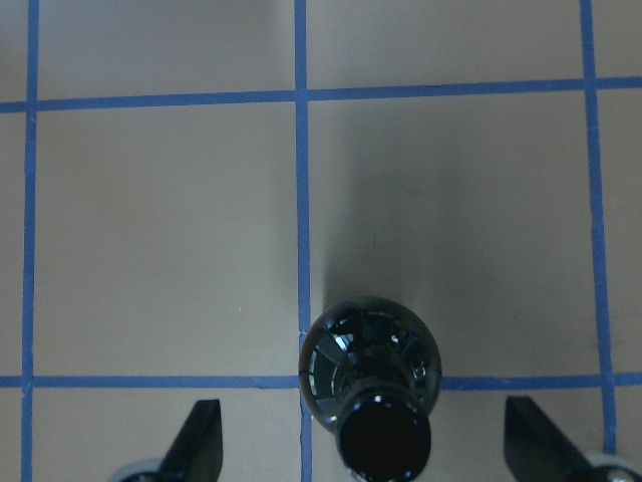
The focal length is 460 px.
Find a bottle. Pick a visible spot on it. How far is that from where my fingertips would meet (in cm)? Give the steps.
Where the fingertips would meet: at (359, 409), depth ≈ 16.0 cm
Bottle: at (368, 362), depth ≈ 18.2 cm
Forward = object depth - fingertip depth = 18.2 - 16.0 = 2.2 cm
Right of the fingertips ≈ 0.5 cm
Down from the fingertips ≈ -1.1 cm
Distance = sqrt(forward^2 + right^2 + down^2) = sqrt(2.2^2 + 0.5^2 + (-1.1)^2) = 2.5 cm
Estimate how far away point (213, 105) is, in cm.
39.8
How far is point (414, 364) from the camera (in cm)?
21.9
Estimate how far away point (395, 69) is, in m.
0.39
